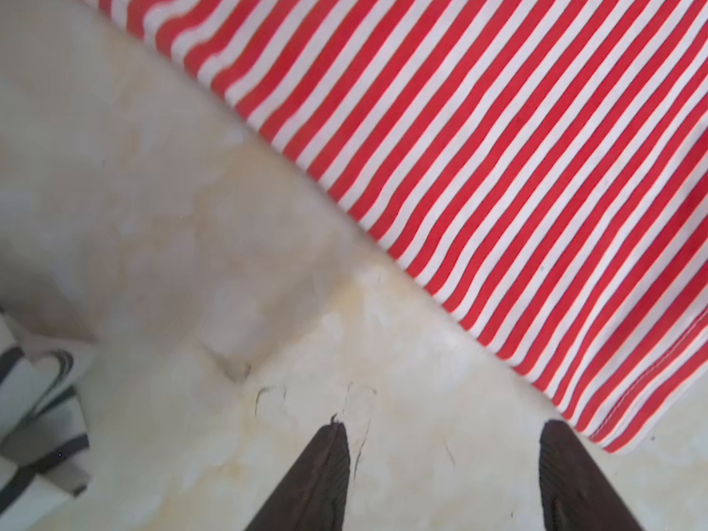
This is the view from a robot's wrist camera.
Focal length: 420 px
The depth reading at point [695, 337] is 0.166 m.
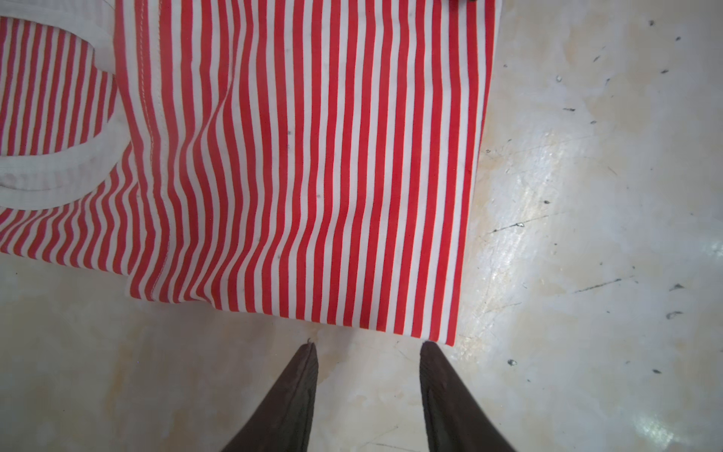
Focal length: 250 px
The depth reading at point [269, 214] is 0.153 m.
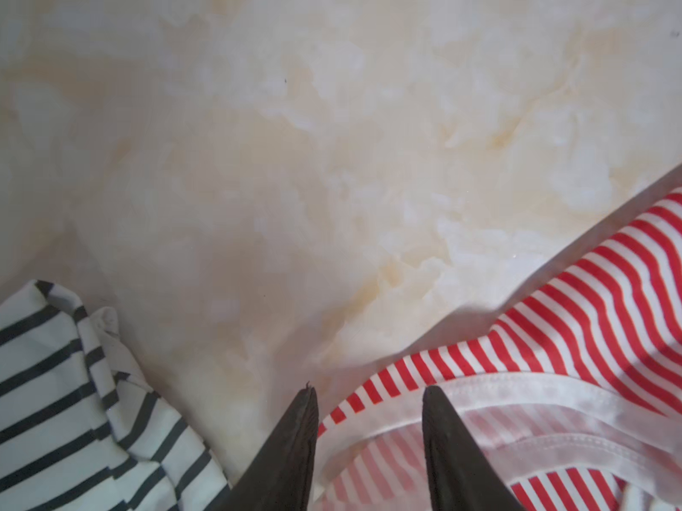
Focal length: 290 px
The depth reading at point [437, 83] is 0.126 m.
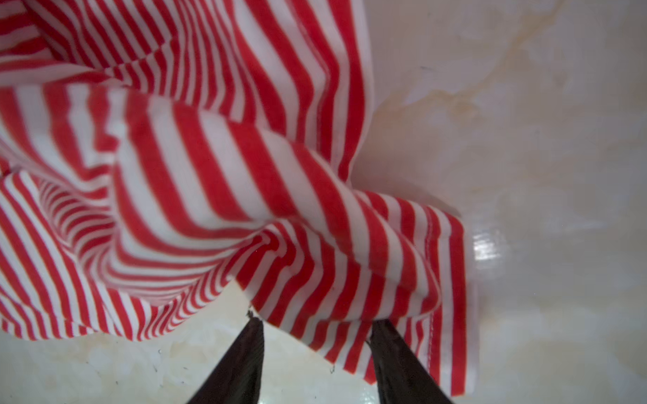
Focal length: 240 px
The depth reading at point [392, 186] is 0.102 m.
